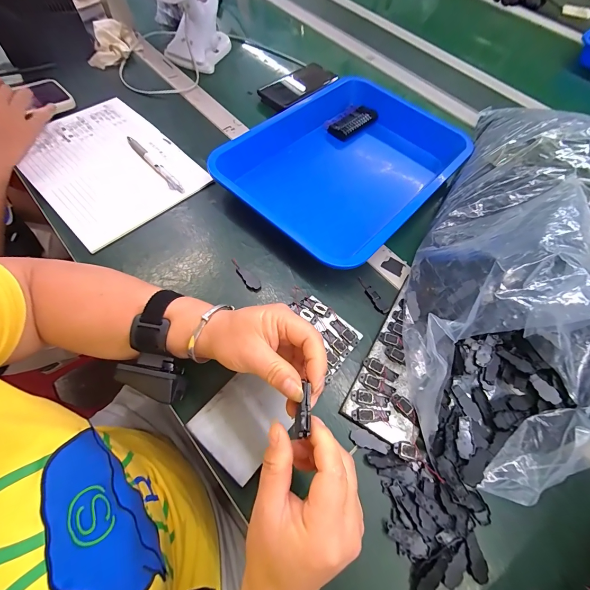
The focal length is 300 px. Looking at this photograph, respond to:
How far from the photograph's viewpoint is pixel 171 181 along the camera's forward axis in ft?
1.442

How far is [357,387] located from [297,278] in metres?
0.153

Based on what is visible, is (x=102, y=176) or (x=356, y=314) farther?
(x=102, y=176)

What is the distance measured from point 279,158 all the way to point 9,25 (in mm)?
584

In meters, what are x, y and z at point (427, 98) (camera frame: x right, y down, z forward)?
(0.272, -0.403, 0.606)

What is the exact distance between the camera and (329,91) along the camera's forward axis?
51.5 cm

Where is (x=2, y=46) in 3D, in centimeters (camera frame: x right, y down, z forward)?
(-57.2, -48.5, 57.8)

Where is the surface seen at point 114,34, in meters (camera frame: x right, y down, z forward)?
(-0.379, -0.545, 0.619)

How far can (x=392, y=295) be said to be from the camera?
0.380 meters

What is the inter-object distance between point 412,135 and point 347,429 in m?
0.512

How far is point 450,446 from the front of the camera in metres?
0.295

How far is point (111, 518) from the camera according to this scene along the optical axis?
0.758 feet

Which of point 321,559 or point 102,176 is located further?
point 102,176

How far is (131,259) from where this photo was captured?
384 mm

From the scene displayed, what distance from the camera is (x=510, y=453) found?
288 millimetres

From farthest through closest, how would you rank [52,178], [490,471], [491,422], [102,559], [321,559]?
[52,178] → [491,422] → [490,471] → [102,559] → [321,559]

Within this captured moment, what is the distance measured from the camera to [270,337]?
23.7 centimetres

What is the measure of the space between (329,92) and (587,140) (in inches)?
14.57

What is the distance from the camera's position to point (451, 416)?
0.313 meters

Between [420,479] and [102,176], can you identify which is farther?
[102,176]

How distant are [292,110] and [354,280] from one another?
305 mm

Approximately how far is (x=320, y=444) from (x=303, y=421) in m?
0.018

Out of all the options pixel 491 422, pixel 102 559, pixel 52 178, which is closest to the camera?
pixel 102 559
